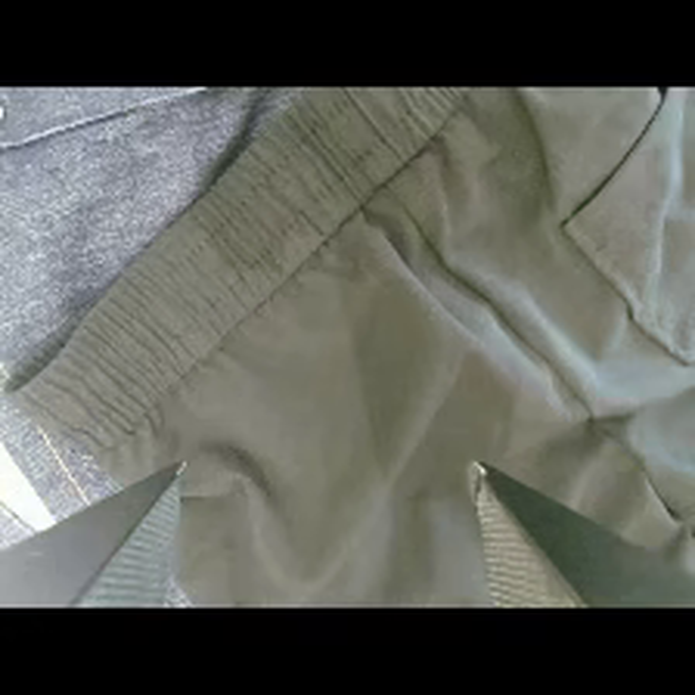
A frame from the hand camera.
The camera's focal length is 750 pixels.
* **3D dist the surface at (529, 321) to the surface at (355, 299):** 0.083m
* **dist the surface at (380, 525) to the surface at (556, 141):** 0.193m
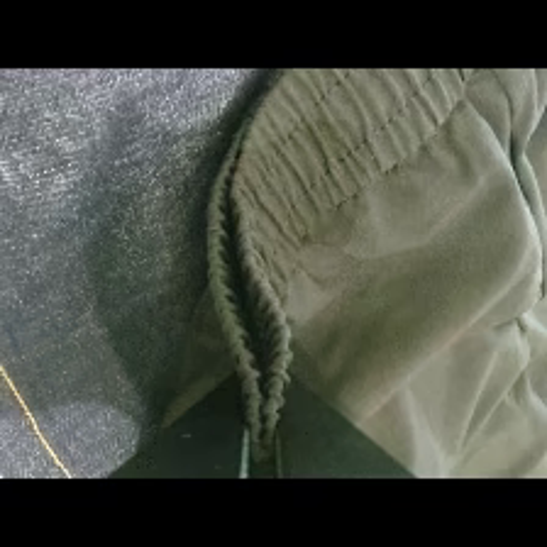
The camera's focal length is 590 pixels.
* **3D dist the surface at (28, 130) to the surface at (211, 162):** 0.062m
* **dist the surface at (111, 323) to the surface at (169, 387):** 0.048m
